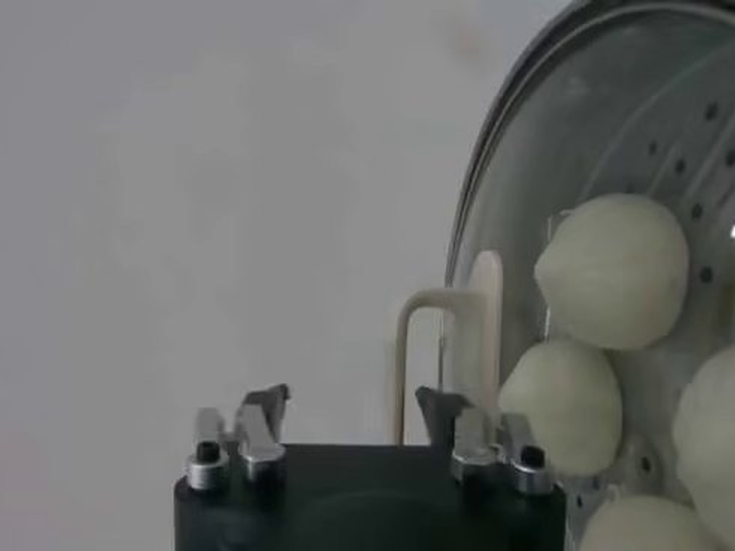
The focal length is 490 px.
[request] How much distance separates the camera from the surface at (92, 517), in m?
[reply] around 0.495 m
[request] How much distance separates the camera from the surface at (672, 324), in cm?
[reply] around 25.6 cm
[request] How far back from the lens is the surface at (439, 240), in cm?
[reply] around 52.9 cm
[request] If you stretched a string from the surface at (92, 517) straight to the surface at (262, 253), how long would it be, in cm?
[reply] around 33.0 cm
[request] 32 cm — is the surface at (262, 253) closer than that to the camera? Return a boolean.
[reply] false
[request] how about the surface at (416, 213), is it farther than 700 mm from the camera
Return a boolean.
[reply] false
